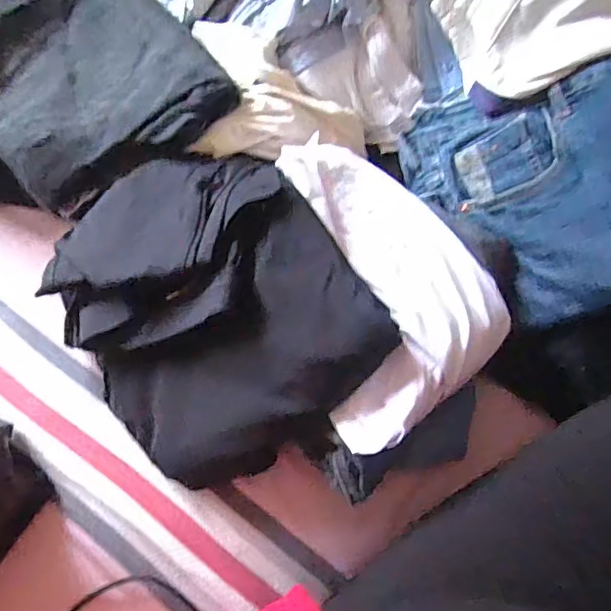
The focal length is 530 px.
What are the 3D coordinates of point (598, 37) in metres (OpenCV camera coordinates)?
(0.266, -0.243, 0.480)

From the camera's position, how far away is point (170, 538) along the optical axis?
1.667 ft

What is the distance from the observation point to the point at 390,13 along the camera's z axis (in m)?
0.600

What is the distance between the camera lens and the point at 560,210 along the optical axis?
0.489 meters

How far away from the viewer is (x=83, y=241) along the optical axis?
0.535 meters

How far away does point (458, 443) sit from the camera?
0.519 m

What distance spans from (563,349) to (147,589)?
468 mm

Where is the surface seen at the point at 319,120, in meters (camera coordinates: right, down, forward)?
(0.016, -0.213, 0.610)

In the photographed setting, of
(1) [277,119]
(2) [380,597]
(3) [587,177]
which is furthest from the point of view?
(1) [277,119]

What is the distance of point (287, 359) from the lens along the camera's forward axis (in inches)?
18.53

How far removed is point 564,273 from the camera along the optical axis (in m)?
0.487

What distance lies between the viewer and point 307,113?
603 mm

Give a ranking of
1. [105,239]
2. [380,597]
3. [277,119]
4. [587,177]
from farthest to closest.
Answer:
[277,119] → [105,239] → [587,177] → [380,597]

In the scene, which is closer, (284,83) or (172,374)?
(172,374)

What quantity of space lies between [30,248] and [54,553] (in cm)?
32.6

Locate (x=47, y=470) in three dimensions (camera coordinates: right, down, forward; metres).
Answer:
(-0.256, 0.163, 0.522)

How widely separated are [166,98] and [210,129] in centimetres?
5.4

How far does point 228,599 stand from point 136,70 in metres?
0.558

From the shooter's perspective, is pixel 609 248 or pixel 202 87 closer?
pixel 609 248

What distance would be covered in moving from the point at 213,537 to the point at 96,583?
0.372 feet

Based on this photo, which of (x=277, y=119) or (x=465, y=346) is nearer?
(x=465, y=346)

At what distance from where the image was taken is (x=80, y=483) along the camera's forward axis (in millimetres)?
518

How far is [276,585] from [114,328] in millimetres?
296
